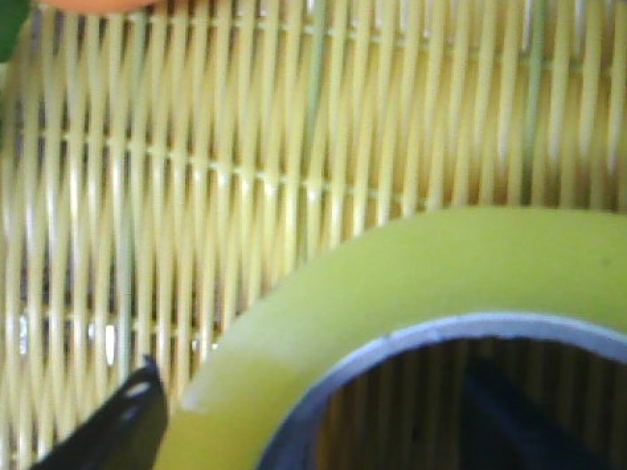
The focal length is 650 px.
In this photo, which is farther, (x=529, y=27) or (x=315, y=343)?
(x=529, y=27)

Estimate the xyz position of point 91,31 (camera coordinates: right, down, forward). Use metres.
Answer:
(-0.057, -0.052, 0.166)

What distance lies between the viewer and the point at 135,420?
0.337ft

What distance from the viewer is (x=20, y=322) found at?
0.17m

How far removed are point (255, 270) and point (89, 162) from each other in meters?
0.05

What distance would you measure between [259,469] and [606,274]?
0.186ft

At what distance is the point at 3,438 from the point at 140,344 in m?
0.04

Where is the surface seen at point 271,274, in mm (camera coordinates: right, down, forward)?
(-10, 10, 157)

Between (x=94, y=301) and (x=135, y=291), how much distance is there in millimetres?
11

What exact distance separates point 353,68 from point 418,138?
23 mm

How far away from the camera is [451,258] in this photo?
0.09 meters

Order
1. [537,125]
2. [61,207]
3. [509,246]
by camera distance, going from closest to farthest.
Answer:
[509,246]
[537,125]
[61,207]

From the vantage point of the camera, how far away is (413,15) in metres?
0.15

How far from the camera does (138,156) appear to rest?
16.5cm

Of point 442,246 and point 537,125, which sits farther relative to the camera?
point 537,125

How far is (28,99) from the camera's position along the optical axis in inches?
6.61

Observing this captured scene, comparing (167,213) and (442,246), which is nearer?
(442,246)

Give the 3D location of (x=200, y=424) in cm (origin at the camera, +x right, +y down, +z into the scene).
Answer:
(-1.7, 2.9, 9.9)

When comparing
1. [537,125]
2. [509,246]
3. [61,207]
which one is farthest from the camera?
[61,207]

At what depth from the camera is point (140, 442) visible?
0.344 feet

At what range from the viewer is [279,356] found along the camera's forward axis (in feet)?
0.32

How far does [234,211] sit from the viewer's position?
15.9 centimetres
